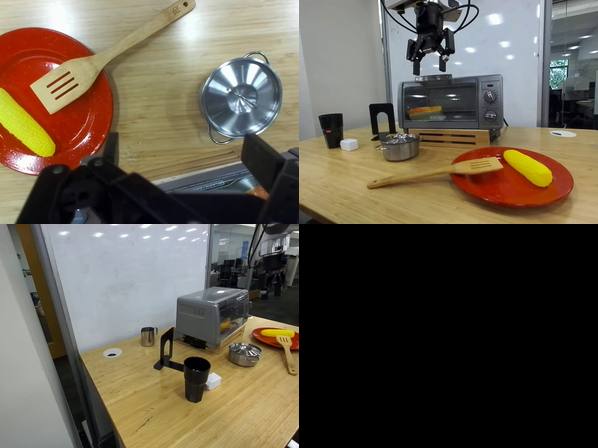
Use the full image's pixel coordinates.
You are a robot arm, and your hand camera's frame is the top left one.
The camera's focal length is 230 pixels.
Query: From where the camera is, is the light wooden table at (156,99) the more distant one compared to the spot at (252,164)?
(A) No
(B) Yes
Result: B
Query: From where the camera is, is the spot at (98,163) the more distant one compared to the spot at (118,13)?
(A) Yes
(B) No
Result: B
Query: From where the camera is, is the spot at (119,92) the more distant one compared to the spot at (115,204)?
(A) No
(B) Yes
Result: B
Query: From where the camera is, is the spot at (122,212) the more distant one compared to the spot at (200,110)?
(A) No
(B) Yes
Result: A
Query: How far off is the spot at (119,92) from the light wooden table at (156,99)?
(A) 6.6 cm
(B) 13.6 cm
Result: A
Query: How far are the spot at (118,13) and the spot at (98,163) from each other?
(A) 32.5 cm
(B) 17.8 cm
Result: A
